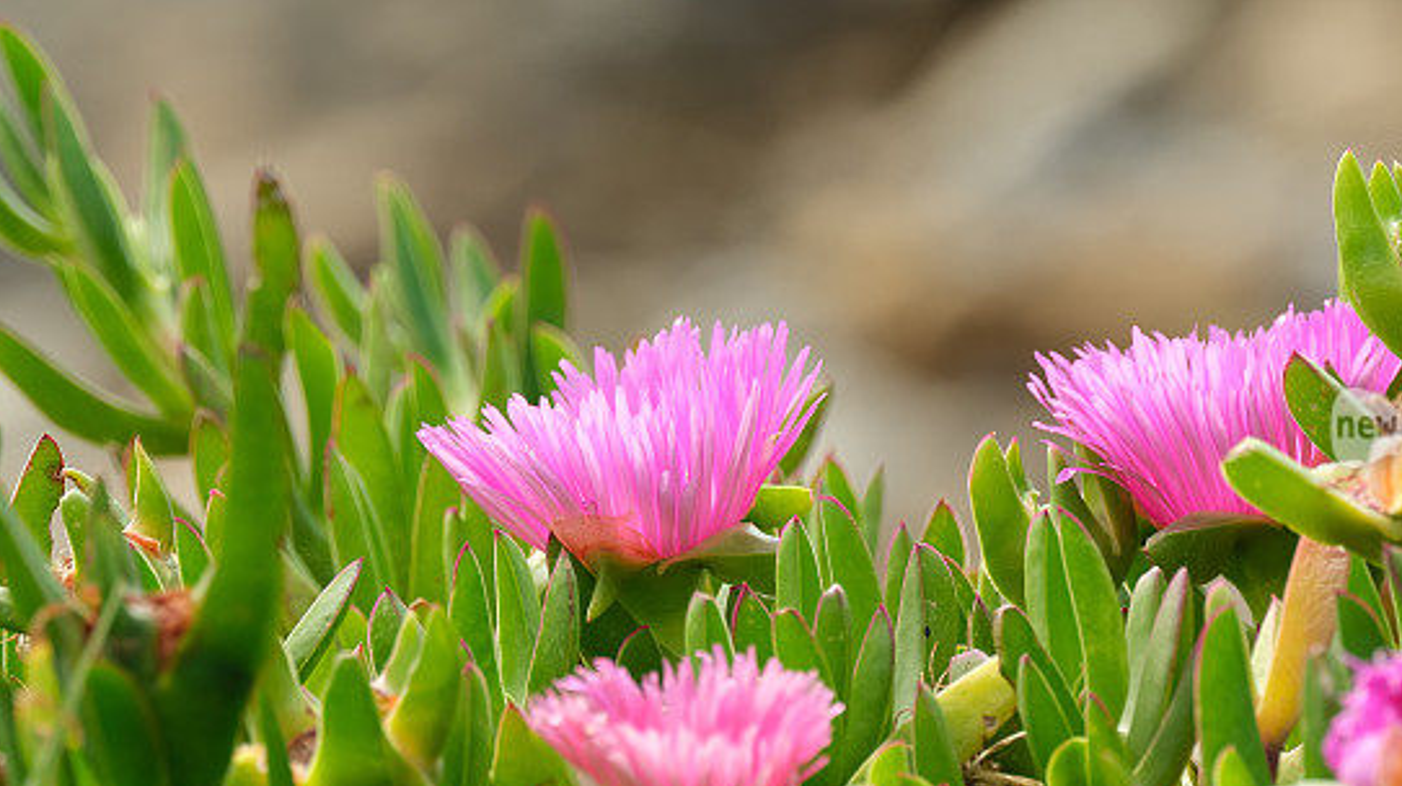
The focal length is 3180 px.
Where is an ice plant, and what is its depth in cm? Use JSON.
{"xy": [640, 443], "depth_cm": 43.9}
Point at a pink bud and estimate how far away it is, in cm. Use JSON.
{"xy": [691, 743], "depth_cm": 36.3}
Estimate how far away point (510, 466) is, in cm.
44.5
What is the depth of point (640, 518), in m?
0.443
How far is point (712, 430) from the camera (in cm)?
44.5
